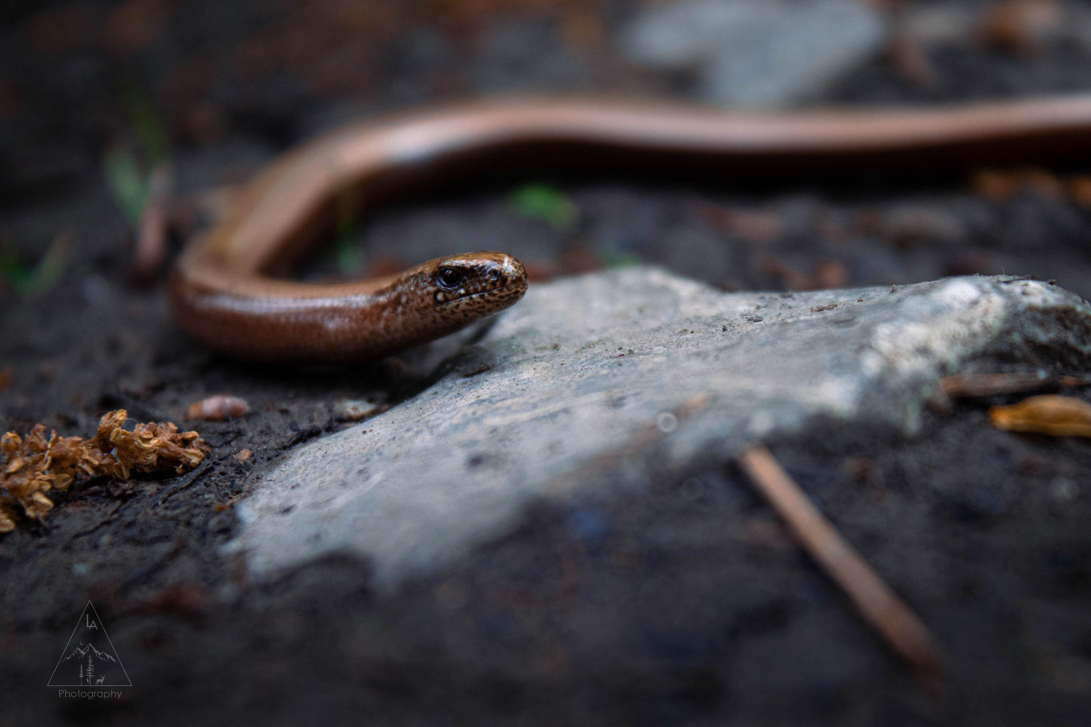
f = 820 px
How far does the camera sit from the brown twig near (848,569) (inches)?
4 in
